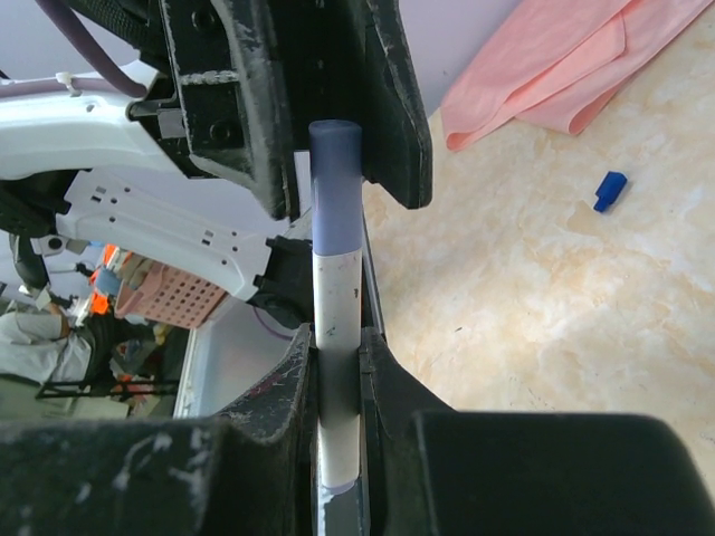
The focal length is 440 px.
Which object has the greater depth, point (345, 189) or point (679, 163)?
point (679, 163)
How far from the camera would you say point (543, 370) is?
0.348 metres
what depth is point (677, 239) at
0.311 metres
